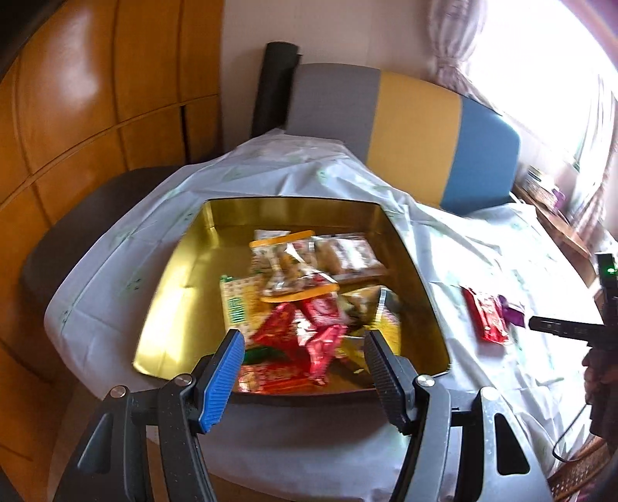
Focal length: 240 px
The point at (329, 465) and the point at (123, 316): which one is nearer to the camera?
the point at (329, 465)
Depth reading at the point at (342, 467)? (in centimetres)
14.9cm
I want to know how far the point at (247, 195) is from the camera. (in centimetres)
44.1cm
The point at (332, 82) is how far from the point at (247, 195)? (in centimetres)
77.2cm
Tell me the distance from the viewpoint to the point at (393, 311). (in centimetres)
23.0cm
camera to the point at (352, 323) longer than camera to the point at (332, 82)?
nope
What is the true 3D distance from the point at (393, 311) to the point at (329, 465)? (in centimetres)
16.3cm
How far is the point at (123, 316) away from the point at (352, 323)? (in centimetres)
28.1cm
